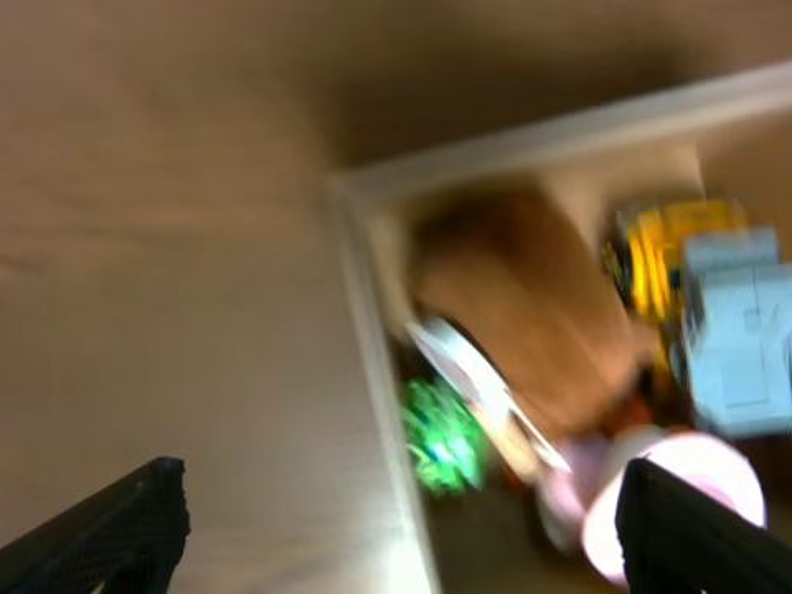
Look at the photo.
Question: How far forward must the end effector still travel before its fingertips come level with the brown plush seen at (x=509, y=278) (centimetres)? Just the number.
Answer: 11.0

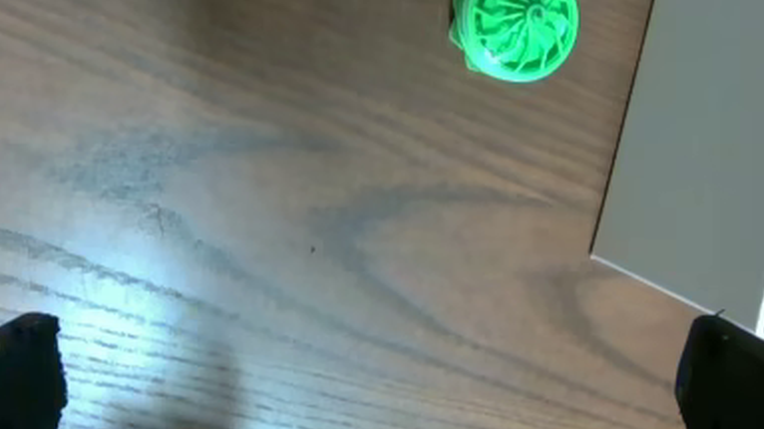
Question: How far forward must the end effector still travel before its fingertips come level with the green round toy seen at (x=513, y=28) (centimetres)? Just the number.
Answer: 18.2

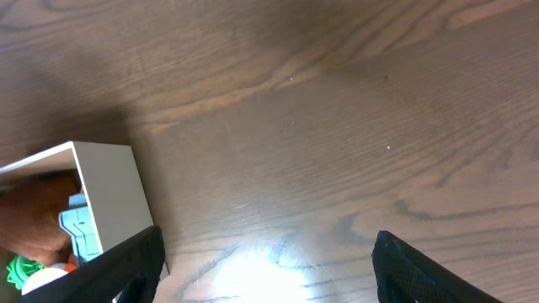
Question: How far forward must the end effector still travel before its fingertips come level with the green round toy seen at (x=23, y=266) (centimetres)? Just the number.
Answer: 17.2

